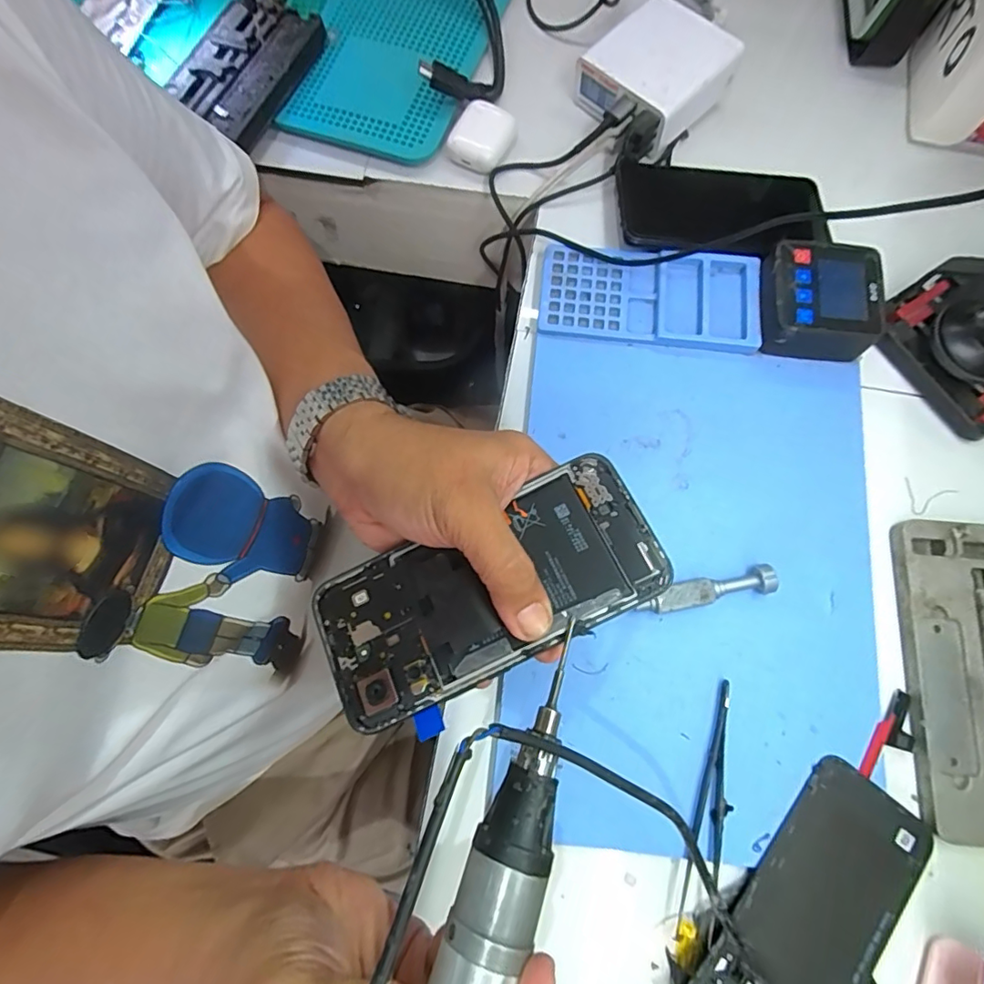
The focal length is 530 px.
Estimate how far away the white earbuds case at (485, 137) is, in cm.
40.9
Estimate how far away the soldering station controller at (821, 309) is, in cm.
35.8
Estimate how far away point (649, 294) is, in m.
0.367
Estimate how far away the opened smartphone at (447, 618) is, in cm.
24.7
